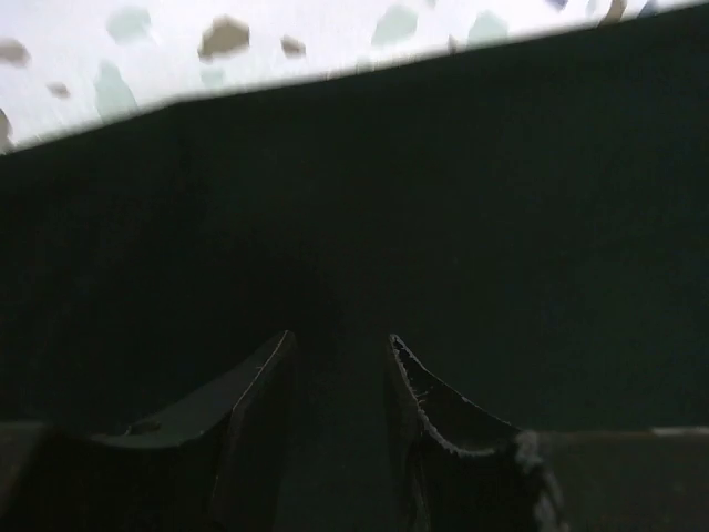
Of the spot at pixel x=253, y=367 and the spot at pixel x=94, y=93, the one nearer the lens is the spot at pixel x=253, y=367.
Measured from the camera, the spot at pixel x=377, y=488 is 200 mm away.
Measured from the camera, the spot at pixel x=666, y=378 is 248 mm away.
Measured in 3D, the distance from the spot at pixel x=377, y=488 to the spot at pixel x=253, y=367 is 126 mm.
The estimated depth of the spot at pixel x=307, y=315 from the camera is 185 mm.
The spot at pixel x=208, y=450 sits 61 mm from the camera.
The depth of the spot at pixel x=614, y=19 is 204 mm.
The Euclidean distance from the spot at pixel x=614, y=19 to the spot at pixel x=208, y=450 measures 249 mm.
